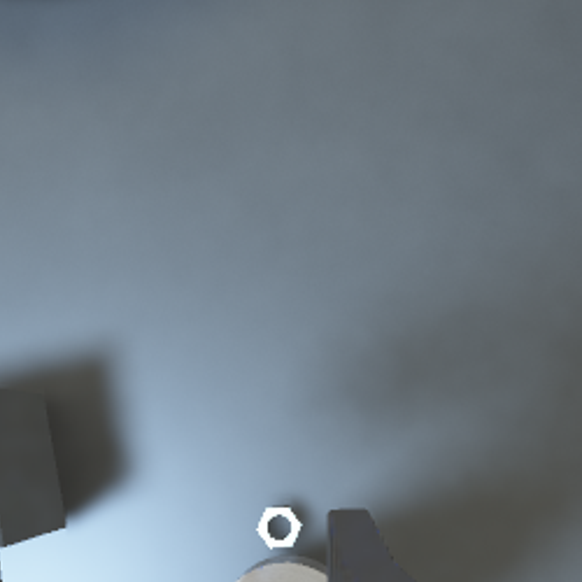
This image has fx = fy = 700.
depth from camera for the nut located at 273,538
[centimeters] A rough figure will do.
The depth is 22 cm.
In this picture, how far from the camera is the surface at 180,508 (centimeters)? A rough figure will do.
23 cm.
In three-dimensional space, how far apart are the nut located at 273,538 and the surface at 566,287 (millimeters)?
About 131 mm.
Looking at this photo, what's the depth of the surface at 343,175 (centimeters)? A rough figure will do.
The depth is 25 cm.
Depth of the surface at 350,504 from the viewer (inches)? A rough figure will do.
I'd estimate 9 in.
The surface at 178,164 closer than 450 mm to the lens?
yes
